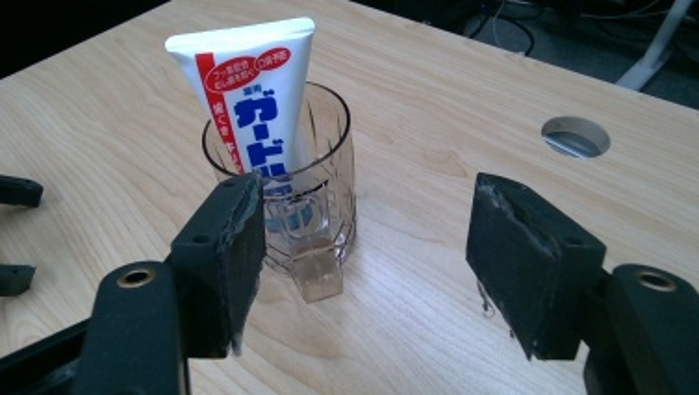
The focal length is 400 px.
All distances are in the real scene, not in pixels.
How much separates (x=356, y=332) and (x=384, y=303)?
0.03 metres

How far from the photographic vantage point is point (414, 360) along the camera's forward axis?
22.4cm

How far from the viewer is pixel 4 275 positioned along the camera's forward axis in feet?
0.81

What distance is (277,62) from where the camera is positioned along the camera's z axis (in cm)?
16.4

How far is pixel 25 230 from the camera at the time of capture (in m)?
0.31

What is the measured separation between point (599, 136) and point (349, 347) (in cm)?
26.5

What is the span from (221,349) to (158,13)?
591mm

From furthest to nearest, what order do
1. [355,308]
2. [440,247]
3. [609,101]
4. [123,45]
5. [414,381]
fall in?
1. [123,45]
2. [609,101]
3. [440,247]
4. [355,308]
5. [414,381]

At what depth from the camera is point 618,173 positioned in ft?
0.98

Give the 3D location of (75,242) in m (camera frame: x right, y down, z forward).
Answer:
(-0.206, 0.034, 0.294)

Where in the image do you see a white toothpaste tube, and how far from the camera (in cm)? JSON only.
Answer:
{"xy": [249, 93], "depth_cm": 17.2}

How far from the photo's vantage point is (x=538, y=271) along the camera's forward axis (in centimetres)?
7.6

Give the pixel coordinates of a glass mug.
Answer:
(301, 193)

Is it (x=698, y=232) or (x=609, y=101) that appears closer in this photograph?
(x=698, y=232)

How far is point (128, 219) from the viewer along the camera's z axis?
0.30m

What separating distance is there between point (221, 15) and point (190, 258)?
532 mm

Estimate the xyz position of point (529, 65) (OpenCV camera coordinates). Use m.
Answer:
(0.173, -0.127, 0.392)

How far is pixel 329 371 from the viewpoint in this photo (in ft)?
0.73

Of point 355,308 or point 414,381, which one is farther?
point 355,308
